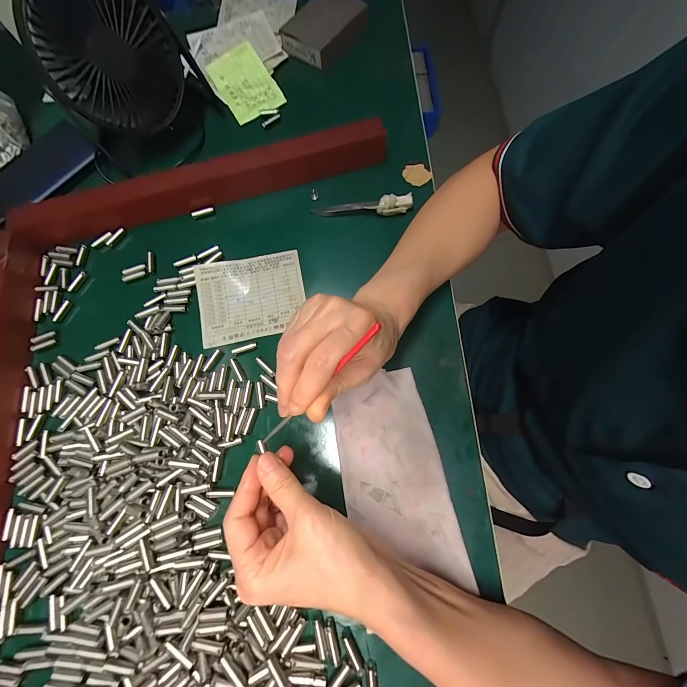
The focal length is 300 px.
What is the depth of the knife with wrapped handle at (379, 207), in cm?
31.9
